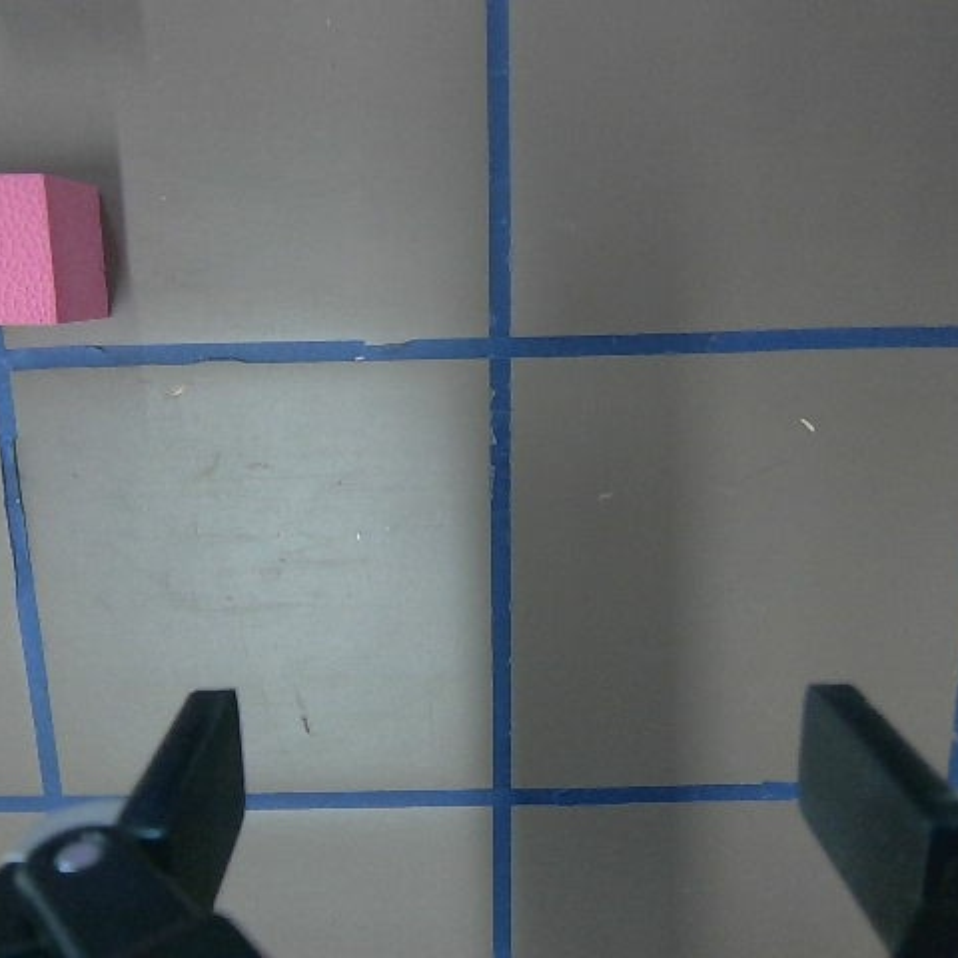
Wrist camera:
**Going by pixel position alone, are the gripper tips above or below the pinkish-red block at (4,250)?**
below

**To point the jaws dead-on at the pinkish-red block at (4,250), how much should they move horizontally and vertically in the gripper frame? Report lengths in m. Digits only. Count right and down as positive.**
-0.196, -0.083

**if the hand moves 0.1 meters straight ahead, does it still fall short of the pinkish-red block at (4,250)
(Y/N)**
Y

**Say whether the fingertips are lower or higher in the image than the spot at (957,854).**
higher

